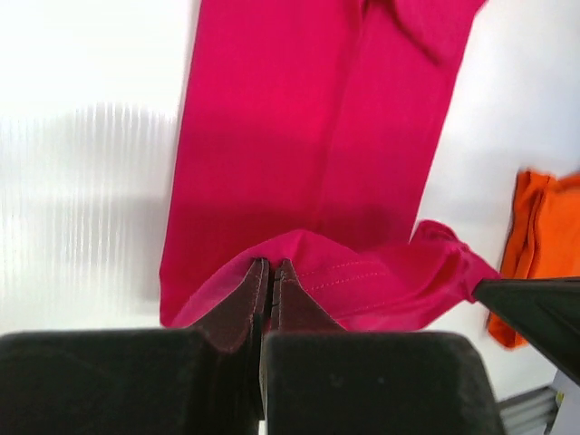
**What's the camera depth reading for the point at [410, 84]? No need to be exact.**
29 cm.

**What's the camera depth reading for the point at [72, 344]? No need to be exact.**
3 cm.

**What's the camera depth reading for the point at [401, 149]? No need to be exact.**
30 cm.

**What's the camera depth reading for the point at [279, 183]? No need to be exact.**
26 cm.

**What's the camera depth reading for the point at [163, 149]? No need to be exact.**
22 cm.

